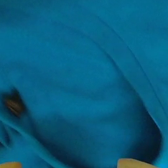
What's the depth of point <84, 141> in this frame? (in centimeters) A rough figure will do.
20cm
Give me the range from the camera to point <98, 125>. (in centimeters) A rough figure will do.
20cm
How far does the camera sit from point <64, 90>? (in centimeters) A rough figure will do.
19cm
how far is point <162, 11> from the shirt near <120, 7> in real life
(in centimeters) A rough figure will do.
3cm
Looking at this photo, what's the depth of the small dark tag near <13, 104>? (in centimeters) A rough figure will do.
18cm
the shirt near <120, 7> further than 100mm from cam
yes
